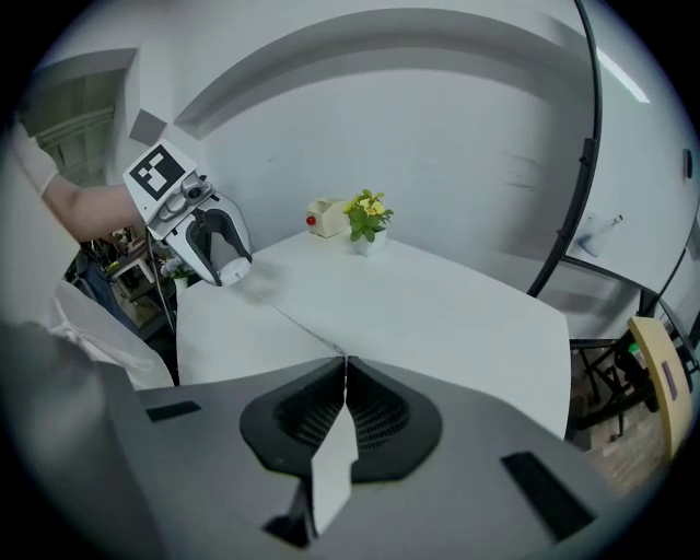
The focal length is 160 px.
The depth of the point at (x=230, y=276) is 0.195 metres.
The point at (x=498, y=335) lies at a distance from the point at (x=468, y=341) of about 0.063 metres.
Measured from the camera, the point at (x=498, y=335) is 0.216 metres away.
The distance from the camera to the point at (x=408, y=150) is 0.509 metres.
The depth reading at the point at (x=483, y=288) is 0.304 metres.
